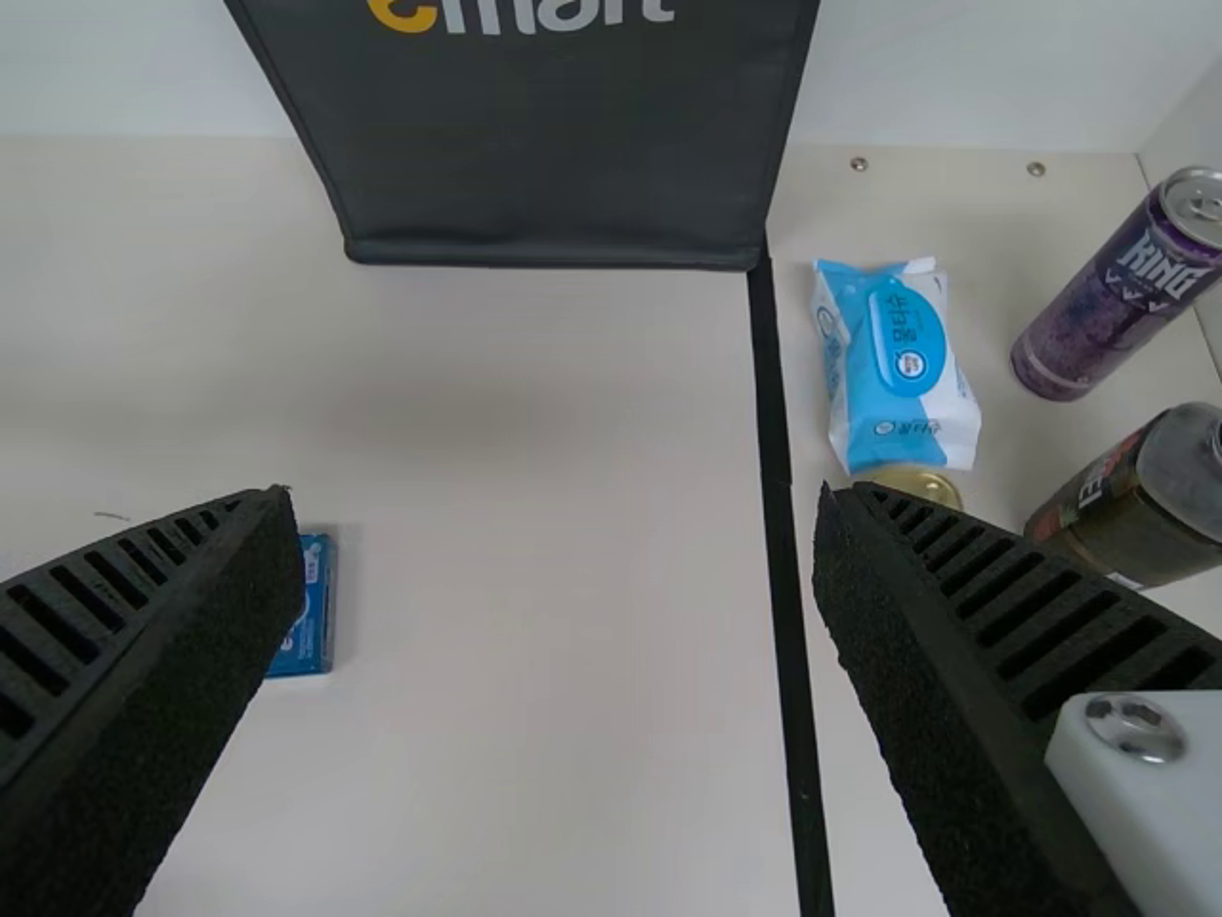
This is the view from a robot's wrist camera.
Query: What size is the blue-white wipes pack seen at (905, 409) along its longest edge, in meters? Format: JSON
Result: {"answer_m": 0.128}
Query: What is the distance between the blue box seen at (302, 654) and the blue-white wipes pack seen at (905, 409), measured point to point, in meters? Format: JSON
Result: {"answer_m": 0.371}
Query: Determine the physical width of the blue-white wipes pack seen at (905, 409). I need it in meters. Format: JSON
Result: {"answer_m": 0.077}
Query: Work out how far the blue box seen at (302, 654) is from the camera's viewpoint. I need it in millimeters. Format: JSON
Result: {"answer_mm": 405}
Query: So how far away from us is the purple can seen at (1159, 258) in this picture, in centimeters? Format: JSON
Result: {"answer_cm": 38.1}
